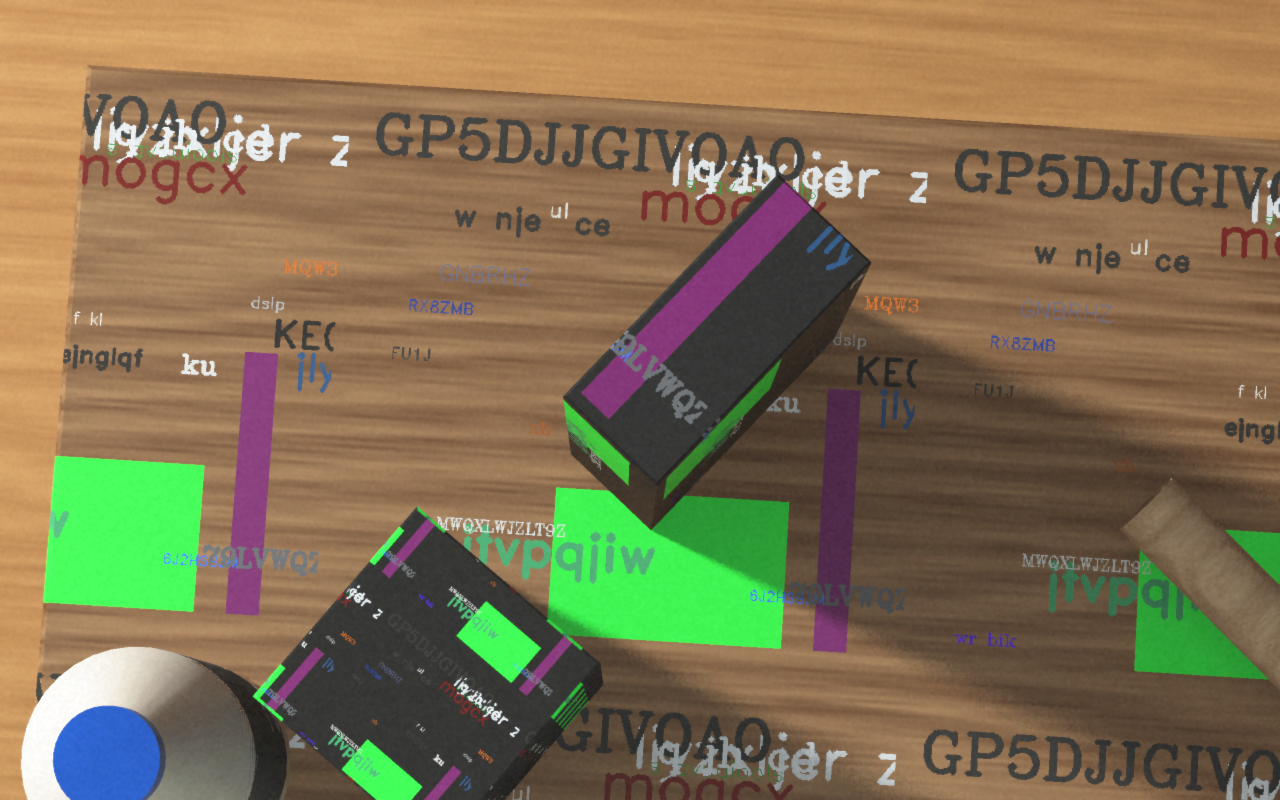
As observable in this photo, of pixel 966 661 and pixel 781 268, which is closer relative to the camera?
pixel 781 268

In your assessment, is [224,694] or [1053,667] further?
[1053,667]

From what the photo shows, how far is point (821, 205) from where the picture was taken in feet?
3.877

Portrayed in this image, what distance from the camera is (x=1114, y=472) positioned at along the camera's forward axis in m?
1.172

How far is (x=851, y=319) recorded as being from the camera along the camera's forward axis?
3.863ft

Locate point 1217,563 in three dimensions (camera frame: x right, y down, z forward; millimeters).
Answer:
(191, 54, 1144)

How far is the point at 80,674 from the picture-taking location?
1.021m

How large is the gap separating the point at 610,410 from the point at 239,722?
14.7cm

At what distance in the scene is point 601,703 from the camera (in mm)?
1163

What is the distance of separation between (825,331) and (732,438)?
0.208ft

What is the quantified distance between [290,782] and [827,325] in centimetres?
24.7

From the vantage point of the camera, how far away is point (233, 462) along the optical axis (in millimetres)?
1171

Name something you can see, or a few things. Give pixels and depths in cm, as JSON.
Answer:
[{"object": "bottle", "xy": [153, 733], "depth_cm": 96.9}]

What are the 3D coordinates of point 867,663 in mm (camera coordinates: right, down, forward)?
(77, 89, 1165)

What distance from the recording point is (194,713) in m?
1.010

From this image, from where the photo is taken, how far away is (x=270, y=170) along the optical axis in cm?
118.2

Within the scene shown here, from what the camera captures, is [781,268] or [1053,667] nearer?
[781,268]

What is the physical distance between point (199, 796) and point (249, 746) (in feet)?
0.098
